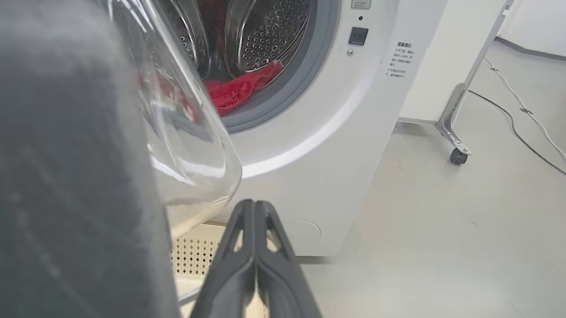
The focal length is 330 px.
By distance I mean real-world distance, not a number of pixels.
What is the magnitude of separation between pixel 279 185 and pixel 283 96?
0.145 m

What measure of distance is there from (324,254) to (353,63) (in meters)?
0.388

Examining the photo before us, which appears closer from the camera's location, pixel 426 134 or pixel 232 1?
pixel 232 1

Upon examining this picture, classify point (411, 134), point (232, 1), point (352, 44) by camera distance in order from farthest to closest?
point (411, 134)
point (232, 1)
point (352, 44)

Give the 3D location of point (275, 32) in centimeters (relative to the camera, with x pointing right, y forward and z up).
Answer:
(-1.8, 71.5, 27.3)

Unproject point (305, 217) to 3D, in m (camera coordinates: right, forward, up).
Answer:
(0.039, 0.572, -0.102)

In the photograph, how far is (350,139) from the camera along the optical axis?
1.578 ft

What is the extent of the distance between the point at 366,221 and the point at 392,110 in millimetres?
528

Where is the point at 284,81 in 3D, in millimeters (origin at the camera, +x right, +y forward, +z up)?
(1, 444, 105)

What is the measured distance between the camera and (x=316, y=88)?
44.3 cm

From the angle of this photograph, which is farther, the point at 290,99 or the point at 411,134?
the point at 411,134

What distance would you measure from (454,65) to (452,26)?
133 mm

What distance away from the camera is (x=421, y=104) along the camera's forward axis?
3.862 feet

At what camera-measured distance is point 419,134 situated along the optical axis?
1.383m

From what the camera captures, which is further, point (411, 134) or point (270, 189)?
point (411, 134)

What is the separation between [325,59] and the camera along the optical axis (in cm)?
42.2

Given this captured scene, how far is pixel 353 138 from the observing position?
1.575 feet

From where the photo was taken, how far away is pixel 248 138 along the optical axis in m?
0.475

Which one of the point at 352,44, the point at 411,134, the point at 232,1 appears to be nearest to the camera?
the point at 352,44

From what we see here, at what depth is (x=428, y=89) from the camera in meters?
1.145

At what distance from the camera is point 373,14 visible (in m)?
0.391

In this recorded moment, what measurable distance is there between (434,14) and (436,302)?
2.149 ft

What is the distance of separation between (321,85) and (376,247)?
0.560 m
